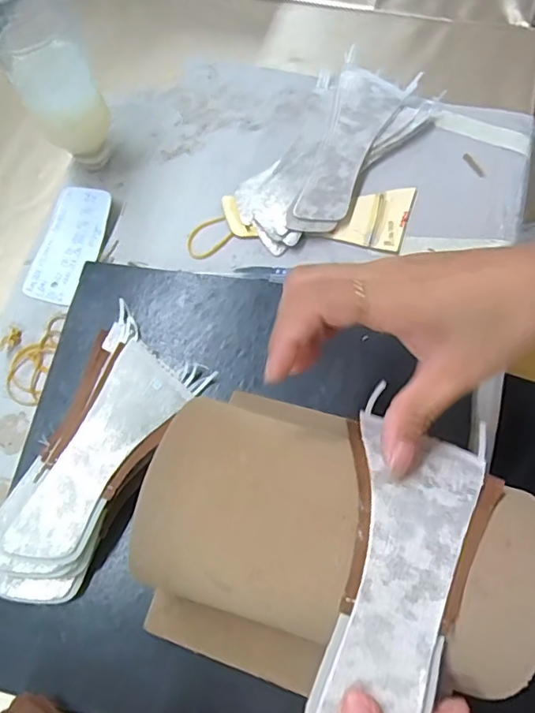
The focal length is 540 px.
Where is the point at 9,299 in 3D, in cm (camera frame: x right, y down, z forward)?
(-21.1, -4.7, 44.5)

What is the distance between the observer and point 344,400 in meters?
0.38

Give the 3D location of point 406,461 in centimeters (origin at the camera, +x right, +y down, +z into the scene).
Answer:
(6.2, 4.7, 24.0)

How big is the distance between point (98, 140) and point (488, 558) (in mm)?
413

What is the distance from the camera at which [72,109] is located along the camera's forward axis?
1.332ft

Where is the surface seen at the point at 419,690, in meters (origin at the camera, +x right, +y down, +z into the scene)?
(0.063, 0.139, 0.226)

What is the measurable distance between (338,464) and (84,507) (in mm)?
174

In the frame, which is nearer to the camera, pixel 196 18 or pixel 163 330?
pixel 163 330

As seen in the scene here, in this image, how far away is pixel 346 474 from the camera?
247mm

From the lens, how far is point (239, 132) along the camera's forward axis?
490mm

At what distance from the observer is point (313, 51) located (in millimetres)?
513

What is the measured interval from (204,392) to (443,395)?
19.3cm

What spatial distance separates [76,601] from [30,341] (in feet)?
0.66

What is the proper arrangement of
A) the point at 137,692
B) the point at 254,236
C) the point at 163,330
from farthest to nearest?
the point at 254,236 → the point at 163,330 → the point at 137,692

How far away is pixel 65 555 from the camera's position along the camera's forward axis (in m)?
0.33

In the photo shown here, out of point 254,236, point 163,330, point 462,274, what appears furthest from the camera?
point 254,236

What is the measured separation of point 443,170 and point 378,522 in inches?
13.46

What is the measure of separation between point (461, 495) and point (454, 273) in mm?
99

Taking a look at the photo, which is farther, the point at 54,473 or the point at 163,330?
the point at 163,330

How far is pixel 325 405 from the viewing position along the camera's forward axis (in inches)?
15.15

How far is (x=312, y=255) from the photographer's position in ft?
1.46

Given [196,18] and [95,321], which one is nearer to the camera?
[95,321]

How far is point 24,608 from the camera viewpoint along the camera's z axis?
34.1 cm
